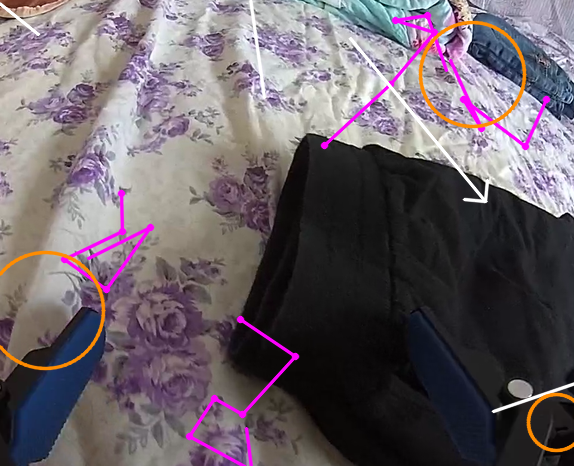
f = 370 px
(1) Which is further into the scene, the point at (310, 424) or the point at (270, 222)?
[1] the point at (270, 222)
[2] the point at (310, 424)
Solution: 1
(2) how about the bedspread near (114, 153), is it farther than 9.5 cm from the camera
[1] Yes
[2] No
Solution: 1
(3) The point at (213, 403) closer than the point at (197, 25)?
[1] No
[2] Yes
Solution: 2
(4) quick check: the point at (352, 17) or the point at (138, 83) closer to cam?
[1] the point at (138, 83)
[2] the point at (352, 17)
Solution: 1
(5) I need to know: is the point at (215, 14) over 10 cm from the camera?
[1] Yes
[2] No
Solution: 1
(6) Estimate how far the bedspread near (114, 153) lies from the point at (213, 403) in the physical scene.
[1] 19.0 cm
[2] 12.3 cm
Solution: 2
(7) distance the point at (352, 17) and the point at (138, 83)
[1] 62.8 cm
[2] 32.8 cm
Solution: 2
